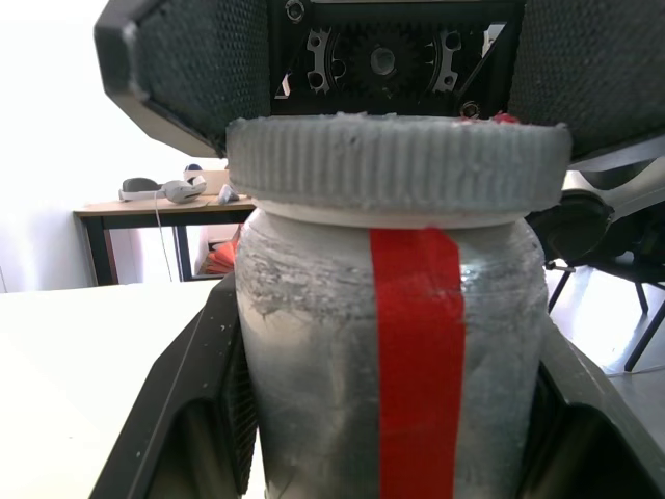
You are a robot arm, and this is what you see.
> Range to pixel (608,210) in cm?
25.2 centimetres
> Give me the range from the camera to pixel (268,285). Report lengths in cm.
6.0 centimetres
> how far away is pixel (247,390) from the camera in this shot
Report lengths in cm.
6.9 centimetres
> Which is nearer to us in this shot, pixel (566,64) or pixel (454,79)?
pixel (566,64)
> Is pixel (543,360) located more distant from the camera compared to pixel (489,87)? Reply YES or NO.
NO
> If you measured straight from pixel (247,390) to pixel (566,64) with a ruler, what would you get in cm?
7.8 centimetres
